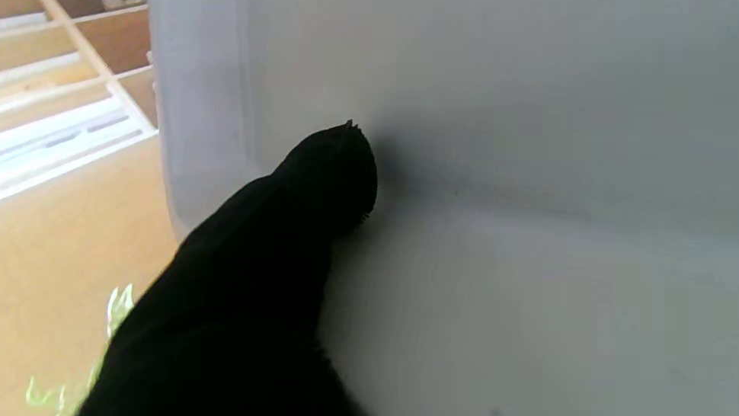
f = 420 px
The depth at pixel (134, 73) is 25 centimeters.
In camera coordinates, pixel (54, 223) has a depth of 23 centimeters.
Comparing how far pixel (125, 228) and pixel (504, 132) are from the camera, the nearer is pixel (504, 132).
The distance of pixel (504, 132) from pixel (134, 73) is about 25 centimeters.
A straight line from pixel (527, 60) to pixel (125, 228) would be 26 centimeters long.
Pixel (527, 60) sits 9 centimeters from the camera.
Measured from the camera, pixel (95, 184) is 24 centimeters away.
The picture puts pixel (51, 270) at a depth of 23 centimeters.
